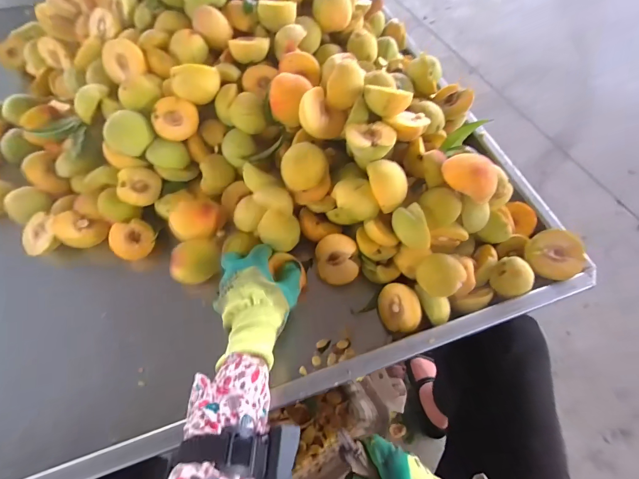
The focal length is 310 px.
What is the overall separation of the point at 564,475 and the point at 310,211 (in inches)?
18.21

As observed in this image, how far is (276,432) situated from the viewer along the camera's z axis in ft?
0.99

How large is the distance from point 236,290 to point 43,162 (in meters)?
0.40

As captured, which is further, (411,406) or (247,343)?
(411,406)

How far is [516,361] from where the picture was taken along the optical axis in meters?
0.43

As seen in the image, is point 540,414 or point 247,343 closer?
point 247,343

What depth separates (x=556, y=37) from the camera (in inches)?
54.88

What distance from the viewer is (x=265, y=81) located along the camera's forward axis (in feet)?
1.59

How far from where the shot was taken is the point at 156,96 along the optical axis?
48.1cm

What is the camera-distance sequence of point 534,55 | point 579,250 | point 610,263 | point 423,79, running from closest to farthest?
point 579,250, point 423,79, point 610,263, point 534,55

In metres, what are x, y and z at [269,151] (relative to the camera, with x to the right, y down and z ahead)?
(-0.077, -0.135, 0.483)

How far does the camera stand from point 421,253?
41.6 cm

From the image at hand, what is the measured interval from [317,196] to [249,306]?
175 mm

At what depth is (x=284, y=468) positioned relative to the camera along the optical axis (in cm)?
29.0

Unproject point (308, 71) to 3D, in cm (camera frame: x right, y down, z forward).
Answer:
(-1.7, -25.3, 47.2)

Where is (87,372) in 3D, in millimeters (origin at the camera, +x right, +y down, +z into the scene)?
(-406, 232, 550)

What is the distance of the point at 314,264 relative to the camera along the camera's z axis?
466mm

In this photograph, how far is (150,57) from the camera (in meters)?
0.49

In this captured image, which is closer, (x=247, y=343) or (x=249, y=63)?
(x=247, y=343)

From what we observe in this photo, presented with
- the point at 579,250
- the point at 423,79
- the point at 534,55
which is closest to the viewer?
the point at 579,250

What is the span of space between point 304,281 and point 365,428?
1.038 ft

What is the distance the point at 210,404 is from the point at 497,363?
0.39 metres

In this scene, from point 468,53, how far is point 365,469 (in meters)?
1.77
